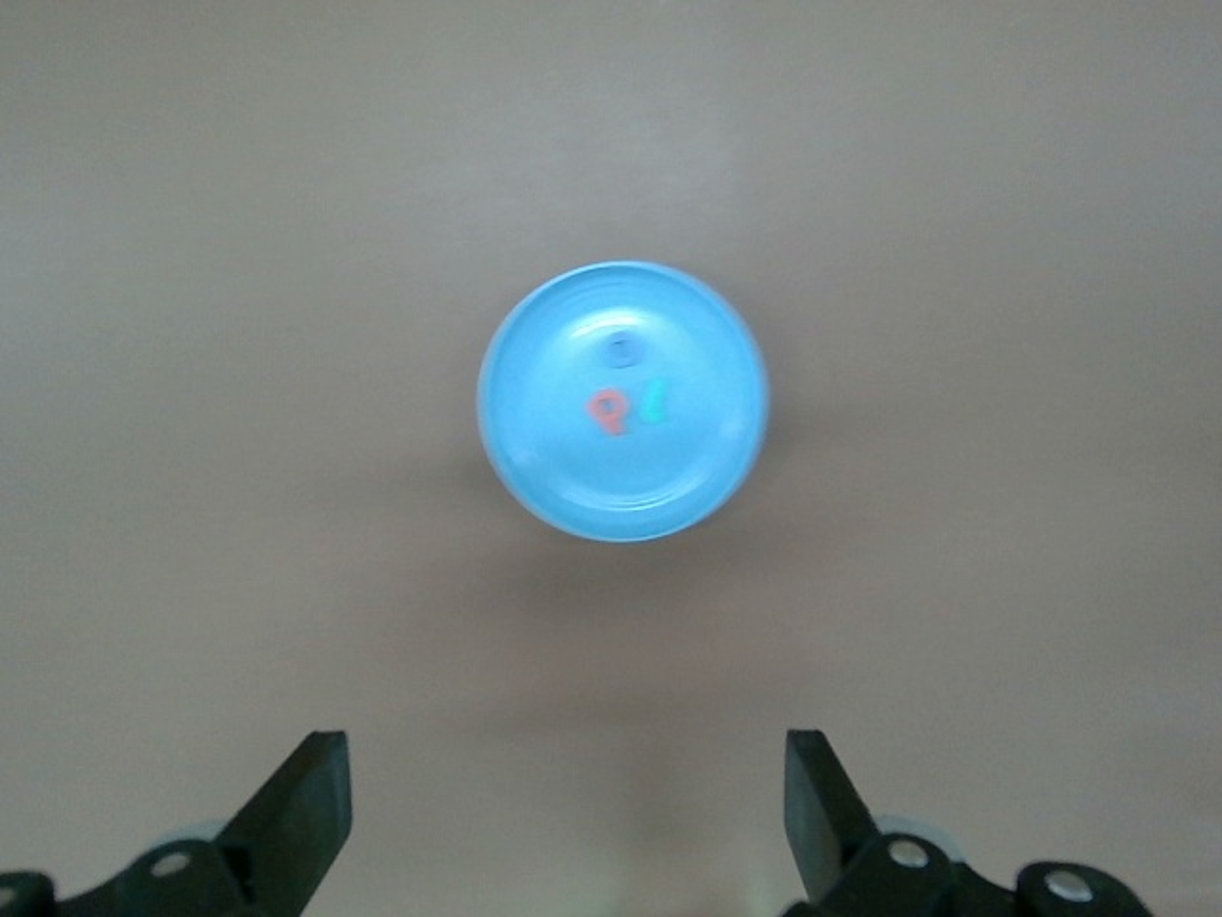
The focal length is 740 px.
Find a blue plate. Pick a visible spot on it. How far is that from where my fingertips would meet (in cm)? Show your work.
Where the fingertips would meet: pixel (570, 746), depth ≈ 16.4 cm
Blue plate: pixel (621, 377), depth ≈ 52.9 cm
Ahead = object depth - fingertip depth = 52.9 - 16.4 = 36.5 cm
Right of the fingertips ≈ 1.4 cm
Down from the fingertips ≈ -12.6 cm
Total distance = sqrt(ahead^2 + right^2 + down^2) = sqrt(36.5^2 + 1.4^2 + (-12.6)^2) = 38.6 cm
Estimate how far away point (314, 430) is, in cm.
54.3
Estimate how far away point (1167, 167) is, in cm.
50.4
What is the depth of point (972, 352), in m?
0.533
